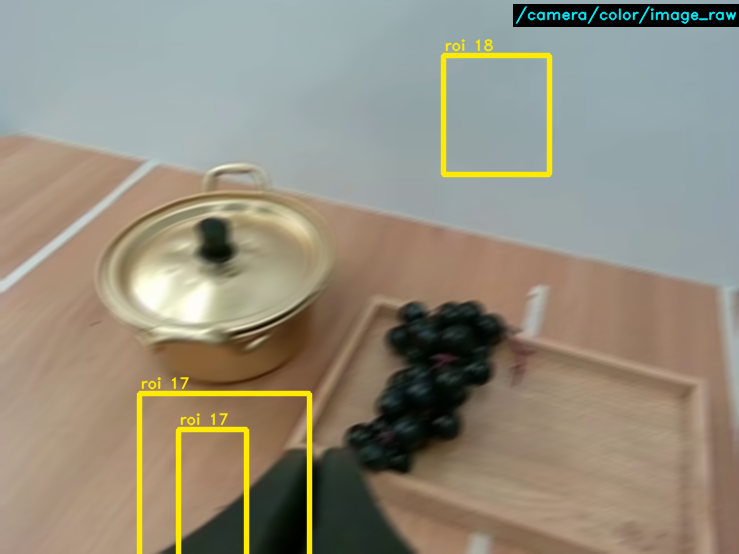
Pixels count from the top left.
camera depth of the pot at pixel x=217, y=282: 43 cm.
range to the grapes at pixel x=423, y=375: 40 cm.
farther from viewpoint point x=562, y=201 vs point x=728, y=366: Point x=562, y=201.
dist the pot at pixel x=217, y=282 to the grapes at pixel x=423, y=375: 16 cm.
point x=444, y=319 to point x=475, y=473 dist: 10 cm.
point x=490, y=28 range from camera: 48 cm.
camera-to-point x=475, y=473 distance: 39 cm.
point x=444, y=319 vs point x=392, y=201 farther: Point x=392, y=201.
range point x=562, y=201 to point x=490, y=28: 16 cm.
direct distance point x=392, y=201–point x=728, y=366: 34 cm.
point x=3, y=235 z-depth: 60 cm.
